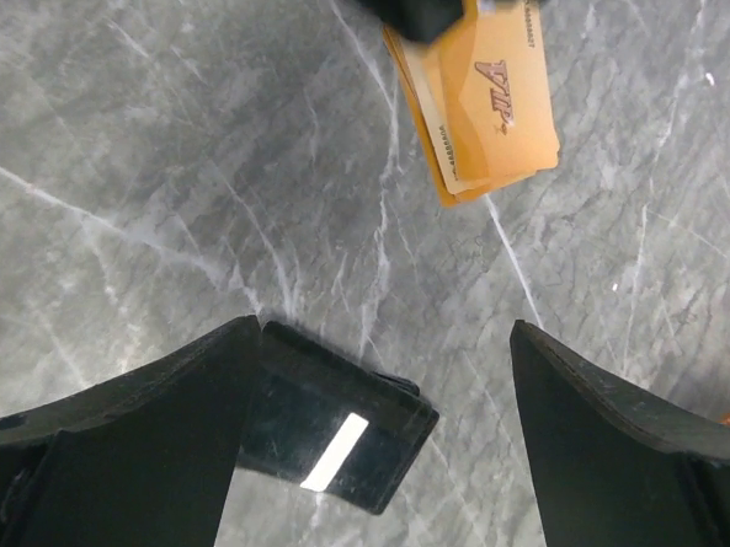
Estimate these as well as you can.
> For my depth test, please say which of pixel [393, 235] and pixel [552, 493] is the farther object. Answer in a sentence.
Pixel [393, 235] is farther.
> Estimate depth: the overlapping orange cards at [495, 106]. [inches] Answer in a sentence.
I'd say 9.3in.
> depth from camera for pixel [432, 354]
[inches] Answer in a sentence.
It's 9.7in away.
> Checking: how far is pixel [432, 229] from my camera right now, in inches? Tell me briefly.
Close to 9.5in.
> the depth at pixel [313, 43], in inches? Answer in a sentence.
Pixel [313, 43] sits about 8.7in away.
> Along the viewing direction, how far away is pixel [282, 393], in inches? Tell me briefly.
Somewhere near 8.7in.
